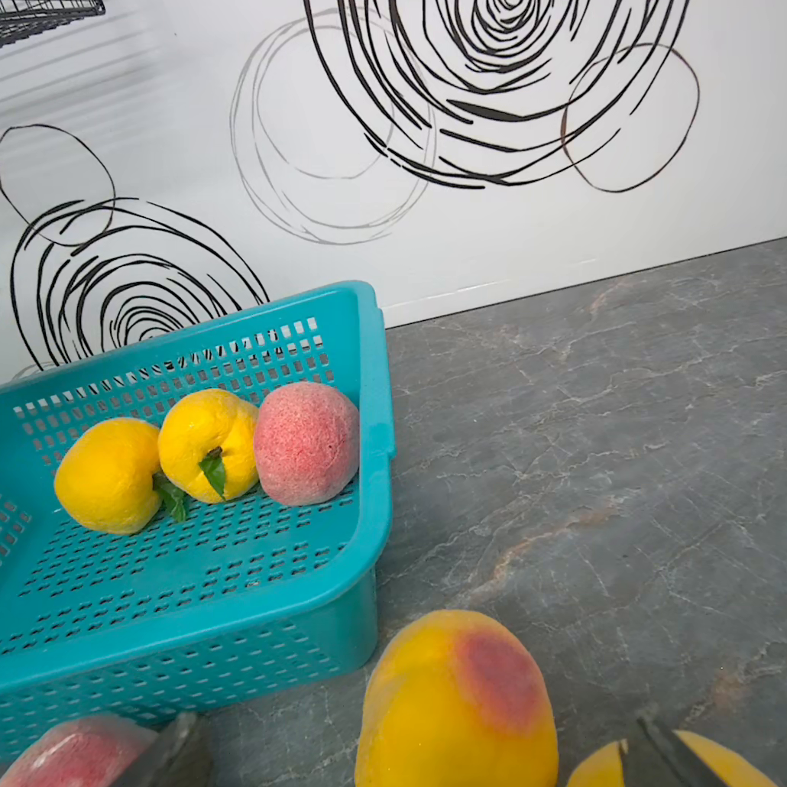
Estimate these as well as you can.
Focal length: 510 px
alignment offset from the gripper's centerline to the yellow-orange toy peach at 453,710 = 1.1 cm right, then 7.4 cm down.
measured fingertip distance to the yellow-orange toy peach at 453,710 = 8.7 cm.
